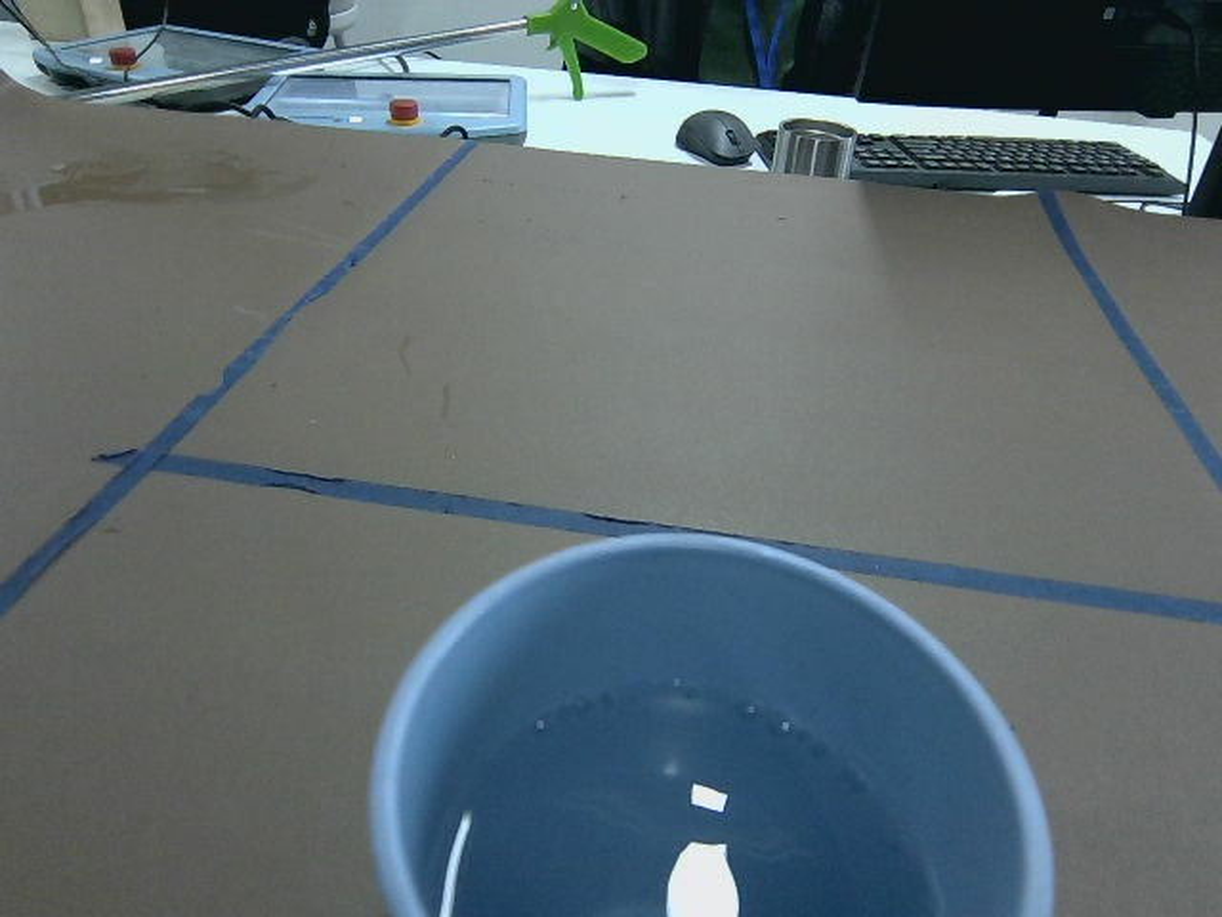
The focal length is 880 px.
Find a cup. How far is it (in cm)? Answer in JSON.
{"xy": [659, 725], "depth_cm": 15.6}
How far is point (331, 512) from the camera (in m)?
0.300
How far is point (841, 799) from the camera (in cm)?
14.5
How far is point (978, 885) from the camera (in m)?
0.111
